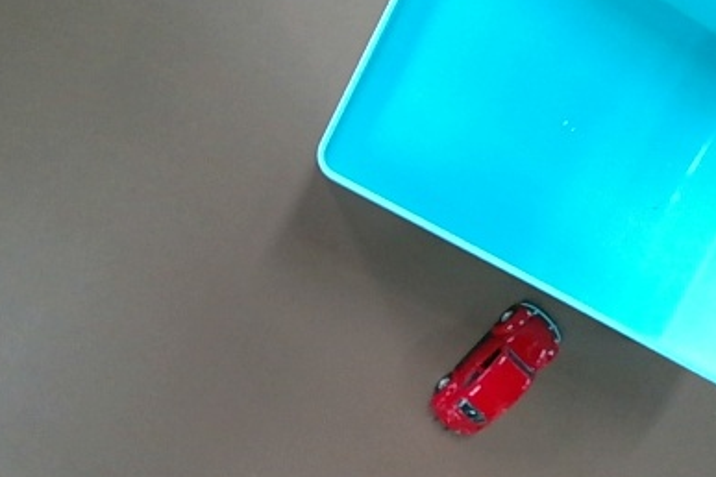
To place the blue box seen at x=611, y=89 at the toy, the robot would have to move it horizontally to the left in the image.
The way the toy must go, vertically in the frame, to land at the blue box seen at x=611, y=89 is up.
